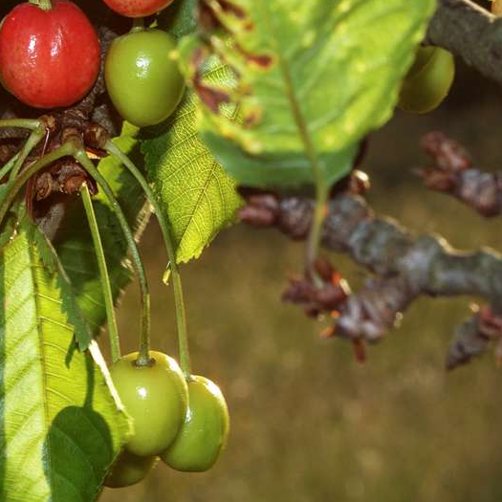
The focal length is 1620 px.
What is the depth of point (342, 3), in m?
0.180
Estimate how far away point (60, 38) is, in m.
0.277
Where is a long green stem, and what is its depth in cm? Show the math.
Position in the image: (167, 246)
Edge pixels: (112, 142), (186, 376)
Apparent size = √((186 - 112)² + (376 - 142)²) = 245 px
Physical size ≈ 4.2 cm
Depth = focal length × physical size / apparent size = 1620 × 4.2 / 245 = 27.8 cm
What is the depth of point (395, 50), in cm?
18.1
